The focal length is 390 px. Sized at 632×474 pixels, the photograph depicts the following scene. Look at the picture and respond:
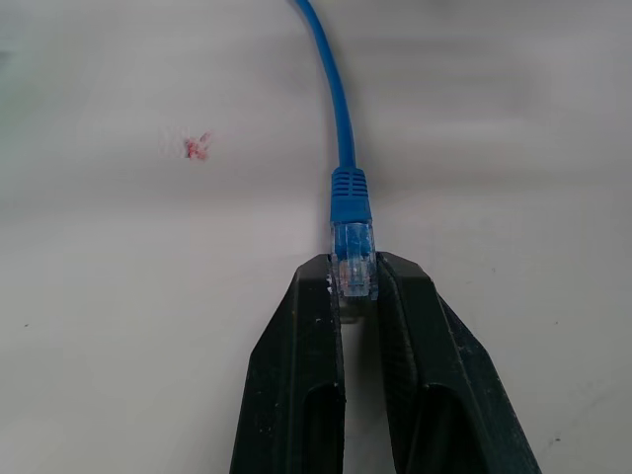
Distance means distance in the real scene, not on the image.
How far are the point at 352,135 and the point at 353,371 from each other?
0.232 ft

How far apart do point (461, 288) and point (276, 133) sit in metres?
0.076

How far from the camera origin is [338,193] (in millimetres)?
105

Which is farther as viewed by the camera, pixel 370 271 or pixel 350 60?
pixel 350 60

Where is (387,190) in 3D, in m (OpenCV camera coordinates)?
(0.021, -0.014, 0.117)

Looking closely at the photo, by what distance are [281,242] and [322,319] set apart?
0.046 metres

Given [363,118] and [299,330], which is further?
[363,118]

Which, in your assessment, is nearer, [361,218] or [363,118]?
[361,218]

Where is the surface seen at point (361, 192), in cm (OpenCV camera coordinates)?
(1.2, -1.2, 10.5)

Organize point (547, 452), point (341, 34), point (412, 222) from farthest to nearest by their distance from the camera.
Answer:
1. point (341, 34)
2. point (412, 222)
3. point (547, 452)

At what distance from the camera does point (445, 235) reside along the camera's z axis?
110 millimetres

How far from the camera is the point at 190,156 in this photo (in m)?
0.130

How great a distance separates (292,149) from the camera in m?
0.127

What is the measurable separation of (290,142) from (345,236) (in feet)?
0.156

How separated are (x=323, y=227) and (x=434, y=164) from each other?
4.1cm

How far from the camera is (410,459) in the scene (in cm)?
6.6

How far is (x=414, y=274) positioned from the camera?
0.081m

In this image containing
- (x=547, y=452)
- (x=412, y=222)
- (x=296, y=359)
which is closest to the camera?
(x=296, y=359)

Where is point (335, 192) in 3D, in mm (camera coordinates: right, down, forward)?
(5, -13, 106)

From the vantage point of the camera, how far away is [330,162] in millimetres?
123

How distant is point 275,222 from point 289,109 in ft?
0.147

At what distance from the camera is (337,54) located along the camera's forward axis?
144 millimetres

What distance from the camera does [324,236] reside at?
111mm
